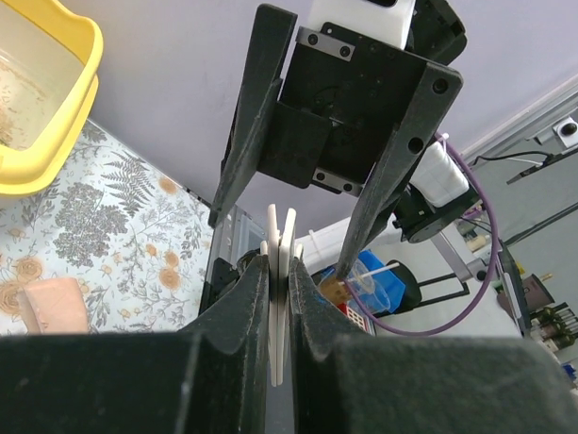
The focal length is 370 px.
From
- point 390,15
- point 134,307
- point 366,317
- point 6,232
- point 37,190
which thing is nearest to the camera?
point 390,15

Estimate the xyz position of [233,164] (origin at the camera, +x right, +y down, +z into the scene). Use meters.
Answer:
(-0.028, -0.026, 0.187)

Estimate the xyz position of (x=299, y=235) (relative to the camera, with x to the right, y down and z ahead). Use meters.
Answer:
(0.026, 0.047, 0.943)

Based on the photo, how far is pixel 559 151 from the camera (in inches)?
29.68

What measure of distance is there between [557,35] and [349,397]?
0.826 metres

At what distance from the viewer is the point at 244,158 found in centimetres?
19.1

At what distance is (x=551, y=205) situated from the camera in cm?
269.3

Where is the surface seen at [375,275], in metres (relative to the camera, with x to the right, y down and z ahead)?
(0.255, 0.173, 1.090)

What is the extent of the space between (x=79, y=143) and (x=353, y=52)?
563mm

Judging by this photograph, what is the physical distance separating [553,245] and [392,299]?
2058 millimetres

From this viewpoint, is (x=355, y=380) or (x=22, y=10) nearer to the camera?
(x=355, y=380)

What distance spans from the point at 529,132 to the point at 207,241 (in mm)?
679

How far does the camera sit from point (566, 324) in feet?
7.232

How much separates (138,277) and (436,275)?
7.136 feet

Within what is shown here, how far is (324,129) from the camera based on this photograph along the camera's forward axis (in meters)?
0.228

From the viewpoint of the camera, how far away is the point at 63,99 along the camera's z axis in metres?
0.614

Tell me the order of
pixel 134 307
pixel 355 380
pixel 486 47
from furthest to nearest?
pixel 486 47
pixel 134 307
pixel 355 380

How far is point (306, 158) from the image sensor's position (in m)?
0.237

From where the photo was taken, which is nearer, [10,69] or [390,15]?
[390,15]

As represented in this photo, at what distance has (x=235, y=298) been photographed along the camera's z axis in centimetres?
9.9

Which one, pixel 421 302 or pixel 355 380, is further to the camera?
pixel 421 302

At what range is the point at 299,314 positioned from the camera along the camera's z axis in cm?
8.9

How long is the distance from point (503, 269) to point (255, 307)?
2.203 ft
